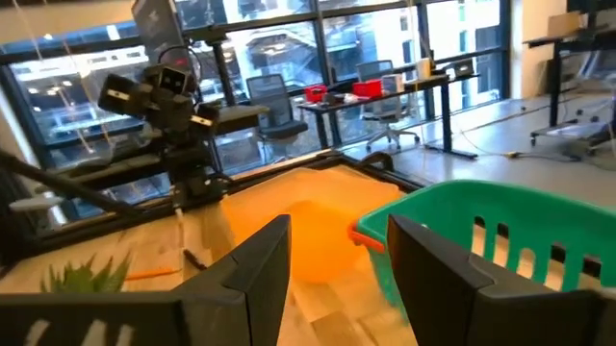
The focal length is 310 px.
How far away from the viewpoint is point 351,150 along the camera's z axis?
389.7 centimetres

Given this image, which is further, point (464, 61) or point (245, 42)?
point (245, 42)

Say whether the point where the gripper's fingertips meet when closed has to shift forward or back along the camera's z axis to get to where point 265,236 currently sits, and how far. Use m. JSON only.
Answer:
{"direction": "back", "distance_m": 0.025}

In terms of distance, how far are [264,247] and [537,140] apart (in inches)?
152.21

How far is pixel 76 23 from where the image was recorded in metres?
2.864

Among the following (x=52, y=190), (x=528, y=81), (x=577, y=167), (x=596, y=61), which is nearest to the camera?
(x=52, y=190)

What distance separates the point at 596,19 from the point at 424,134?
183.9 centimetres

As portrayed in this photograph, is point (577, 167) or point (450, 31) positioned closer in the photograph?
point (577, 167)

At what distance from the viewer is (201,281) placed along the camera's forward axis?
61mm

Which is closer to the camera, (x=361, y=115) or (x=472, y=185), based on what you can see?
(x=472, y=185)

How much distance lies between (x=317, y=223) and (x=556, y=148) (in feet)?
10.818

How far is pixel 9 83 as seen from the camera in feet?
9.200

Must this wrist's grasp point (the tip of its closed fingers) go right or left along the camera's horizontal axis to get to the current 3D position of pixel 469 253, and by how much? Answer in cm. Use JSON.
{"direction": "right", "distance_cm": 2.7}

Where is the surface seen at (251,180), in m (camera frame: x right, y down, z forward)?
(-0.158, 0.017, 0.791)

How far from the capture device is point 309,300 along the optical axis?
0.360 m

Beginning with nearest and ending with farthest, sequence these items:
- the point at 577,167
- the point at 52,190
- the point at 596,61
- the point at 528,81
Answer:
the point at 52,190, the point at 577,167, the point at 596,61, the point at 528,81

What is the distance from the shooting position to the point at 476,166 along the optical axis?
2825 millimetres

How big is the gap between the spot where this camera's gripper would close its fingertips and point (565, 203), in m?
0.269

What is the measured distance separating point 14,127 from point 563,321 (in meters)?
3.920

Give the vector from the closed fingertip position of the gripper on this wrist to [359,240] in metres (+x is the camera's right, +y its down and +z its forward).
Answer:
(0.033, 0.046, 0.188)

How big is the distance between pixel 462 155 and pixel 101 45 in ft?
12.181

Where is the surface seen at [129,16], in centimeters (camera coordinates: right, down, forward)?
(-178.3, -151.3, 298.2)

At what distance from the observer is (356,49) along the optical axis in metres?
3.876

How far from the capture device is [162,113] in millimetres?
521

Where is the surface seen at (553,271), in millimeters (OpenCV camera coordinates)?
(231, 95, 299)

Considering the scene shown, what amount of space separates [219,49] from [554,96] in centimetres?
325.7

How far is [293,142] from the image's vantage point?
11.916 ft
